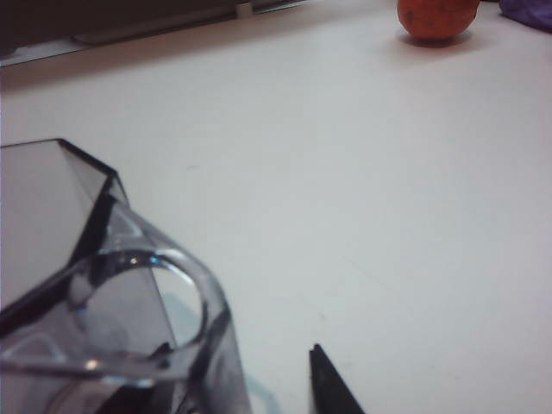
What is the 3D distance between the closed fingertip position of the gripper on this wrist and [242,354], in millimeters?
78

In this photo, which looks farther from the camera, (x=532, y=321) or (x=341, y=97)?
(x=341, y=97)

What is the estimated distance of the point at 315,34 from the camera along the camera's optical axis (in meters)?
0.474

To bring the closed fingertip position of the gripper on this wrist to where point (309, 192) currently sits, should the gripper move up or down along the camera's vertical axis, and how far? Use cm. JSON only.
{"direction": "up", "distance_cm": 4.5}

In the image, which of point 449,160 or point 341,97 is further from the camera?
point 341,97

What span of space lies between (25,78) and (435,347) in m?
0.519

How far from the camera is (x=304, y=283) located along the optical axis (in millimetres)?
194

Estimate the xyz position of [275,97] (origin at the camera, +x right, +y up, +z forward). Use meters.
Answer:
(-0.005, 0.099, 0.355)

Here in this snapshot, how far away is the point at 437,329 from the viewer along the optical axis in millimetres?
168

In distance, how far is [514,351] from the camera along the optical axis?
15.7 cm

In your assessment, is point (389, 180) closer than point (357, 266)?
No

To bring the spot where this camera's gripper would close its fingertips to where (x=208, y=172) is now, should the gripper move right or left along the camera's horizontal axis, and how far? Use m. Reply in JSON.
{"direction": "left", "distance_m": 0.042}

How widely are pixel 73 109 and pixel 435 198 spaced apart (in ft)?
1.117

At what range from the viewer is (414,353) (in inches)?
6.36

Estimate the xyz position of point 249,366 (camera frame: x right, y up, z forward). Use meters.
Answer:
(-0.013, -0.067, 0.165)

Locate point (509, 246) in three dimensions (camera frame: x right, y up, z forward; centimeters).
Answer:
(11.4, -2.0, 19.8)

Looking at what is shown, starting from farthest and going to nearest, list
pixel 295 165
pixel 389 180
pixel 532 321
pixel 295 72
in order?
pixel 295 72, pixel 295 165, pixel 389 180, pixel 532 321

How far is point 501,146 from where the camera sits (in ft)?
0.859

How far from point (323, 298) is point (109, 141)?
9.27 inches

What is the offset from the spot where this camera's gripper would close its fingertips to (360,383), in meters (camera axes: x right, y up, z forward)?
(0.040, -0.032, 0.059)

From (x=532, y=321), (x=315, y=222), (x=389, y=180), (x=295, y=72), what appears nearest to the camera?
(x=532, y=321)

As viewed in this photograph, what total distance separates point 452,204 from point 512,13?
1.091ft

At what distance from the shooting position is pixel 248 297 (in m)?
0.191

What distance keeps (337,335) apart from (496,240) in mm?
99

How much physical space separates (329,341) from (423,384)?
39mm

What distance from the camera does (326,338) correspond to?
170 mm

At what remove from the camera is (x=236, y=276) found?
0.663ft
